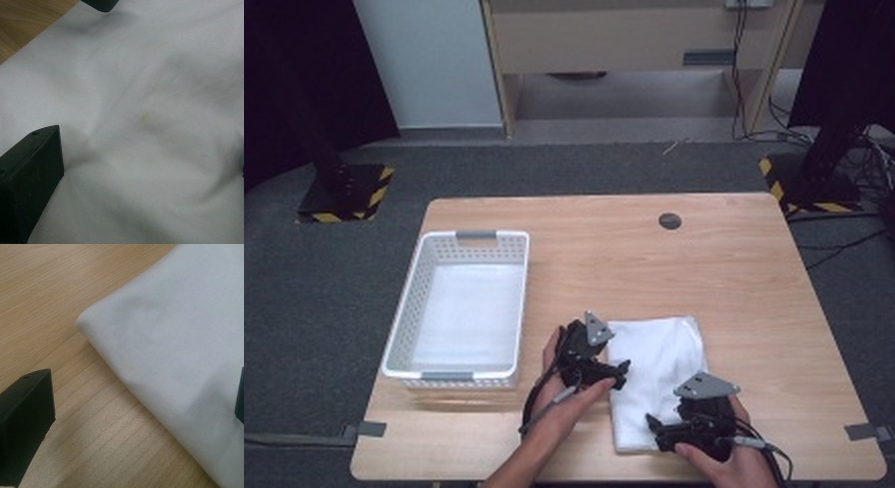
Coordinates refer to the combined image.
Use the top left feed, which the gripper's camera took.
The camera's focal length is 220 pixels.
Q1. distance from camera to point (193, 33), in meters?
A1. Approximately 0.133 m

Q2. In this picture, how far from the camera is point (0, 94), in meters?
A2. Approximately 0.114 m

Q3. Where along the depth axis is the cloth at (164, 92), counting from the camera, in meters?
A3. Approximately 0.110 m

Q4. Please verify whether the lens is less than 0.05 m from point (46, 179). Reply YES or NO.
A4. NO

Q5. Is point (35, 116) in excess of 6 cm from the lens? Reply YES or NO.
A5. YES

